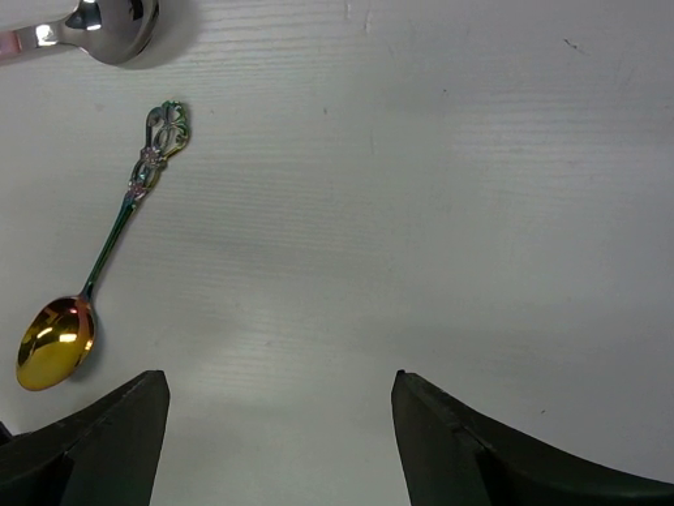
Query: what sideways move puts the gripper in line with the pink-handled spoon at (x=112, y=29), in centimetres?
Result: left by 8.0 centimetres
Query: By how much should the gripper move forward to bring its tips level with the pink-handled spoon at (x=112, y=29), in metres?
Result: 0.178 metres
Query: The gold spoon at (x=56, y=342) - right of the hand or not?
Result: no
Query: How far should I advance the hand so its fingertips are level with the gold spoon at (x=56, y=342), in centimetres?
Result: 11.2 centimetres
